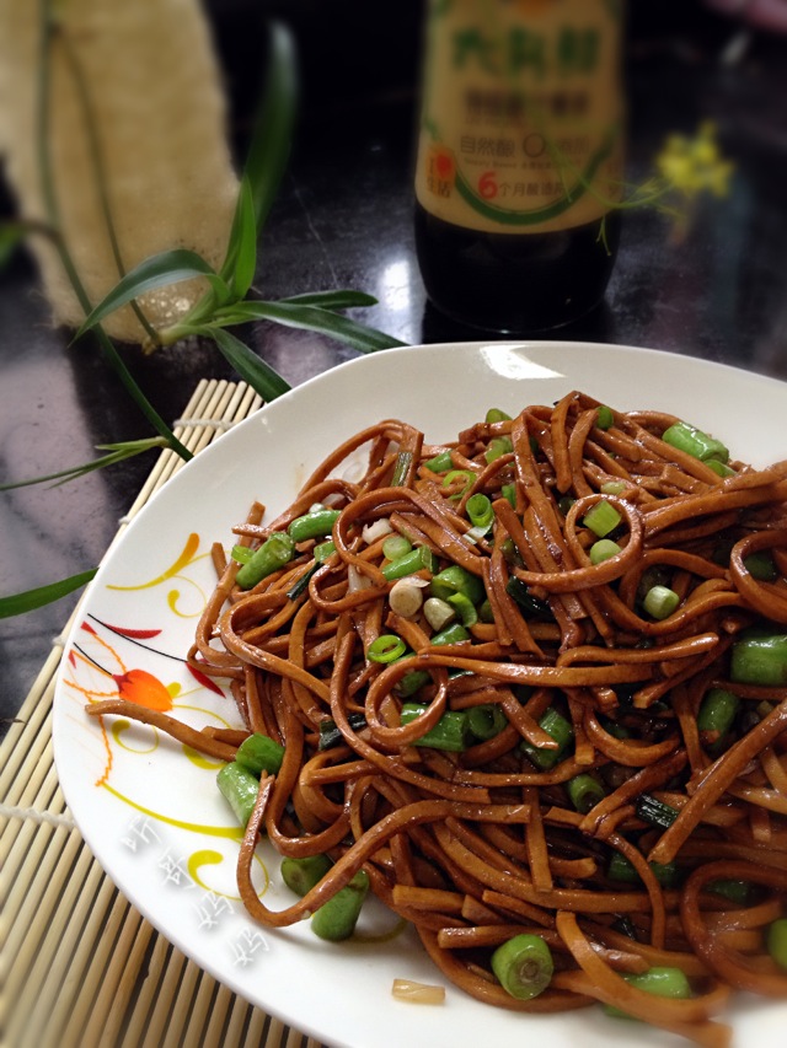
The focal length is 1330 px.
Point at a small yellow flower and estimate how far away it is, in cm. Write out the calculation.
Pixel: (695, 164)
Opposite edges: (664, 146), (728, 181)
Size in pixels = √((728 - 664)² + (181 - 146)²) = 73 px
Real size ≈ 2.5 cm
Depth = focal length × real size / size in pixels = 1330 × 2.5 / 73 = 45.5 cm
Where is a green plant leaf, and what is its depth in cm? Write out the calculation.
Pixel: (273, 123)
Opposite edges: (258, 234), (285, 27)
Size in pixels = √((285 - 258)² + (234 - 27)²) = 209 px
Real size ≈ 7.0 cm
Depth = focal length × real size / size in pixels = 1330 × 7.0 / 209 = 44.5 cm
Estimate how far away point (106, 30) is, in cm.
42.1
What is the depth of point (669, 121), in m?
0.447
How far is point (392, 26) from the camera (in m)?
0.428
